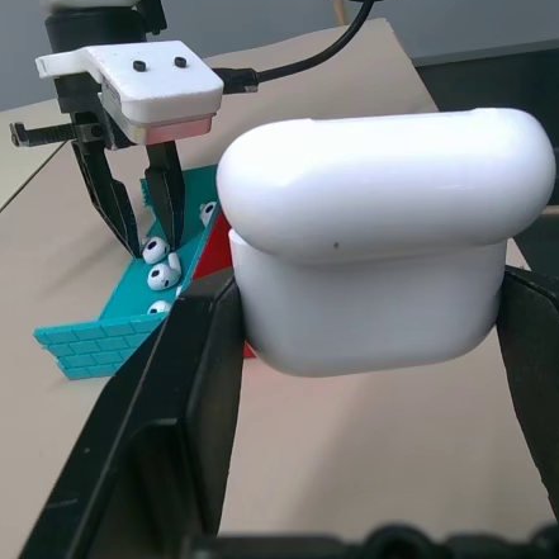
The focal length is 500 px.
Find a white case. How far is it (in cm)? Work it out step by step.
Location: (387, 247)
Opposite edges: (230, 253), (515, 235)
Size in the image = √((515 - 230)² + (253 - 235)²) = 286 px
Real size ≈ 4.6 cm
Depth = focal length · real size / size in the image = 500 · 4.6 / 286 = 8.0 cm
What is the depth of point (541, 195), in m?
0.07
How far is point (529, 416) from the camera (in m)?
0.08
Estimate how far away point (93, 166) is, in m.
0.28
